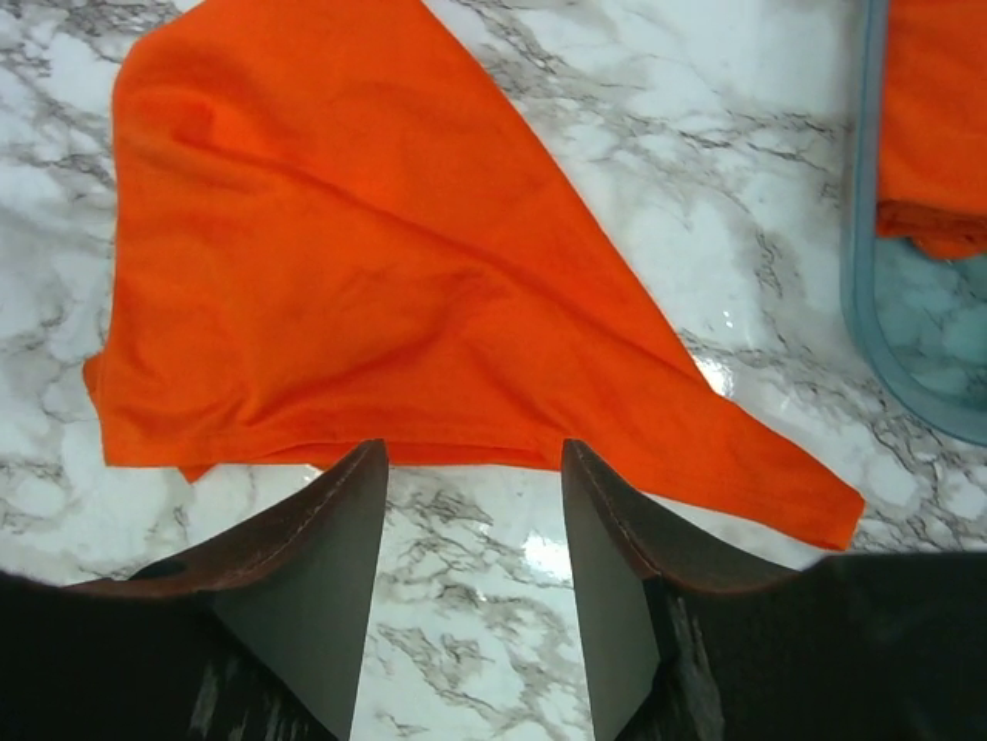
**Question:** how far to the orange cloth seen at (358, 253) from the fingertips
(in cm)
**Answer:** 22.1

